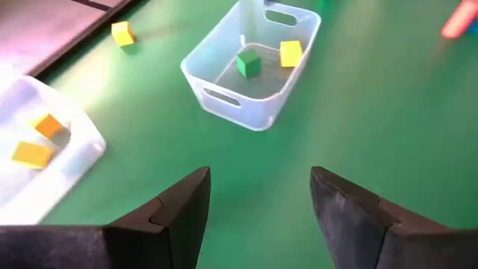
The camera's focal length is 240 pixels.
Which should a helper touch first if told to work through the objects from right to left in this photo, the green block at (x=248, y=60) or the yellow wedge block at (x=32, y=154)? the green block
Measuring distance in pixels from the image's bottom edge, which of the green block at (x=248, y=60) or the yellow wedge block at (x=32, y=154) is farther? the green block
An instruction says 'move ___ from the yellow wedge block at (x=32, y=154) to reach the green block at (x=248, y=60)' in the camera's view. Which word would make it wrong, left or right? left
